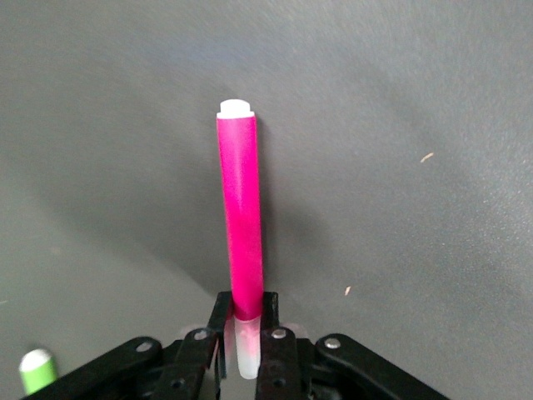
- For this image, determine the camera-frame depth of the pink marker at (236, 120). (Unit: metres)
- It's 0.116 m away.
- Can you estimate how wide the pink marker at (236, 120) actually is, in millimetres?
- I'd put it at 14 mm.
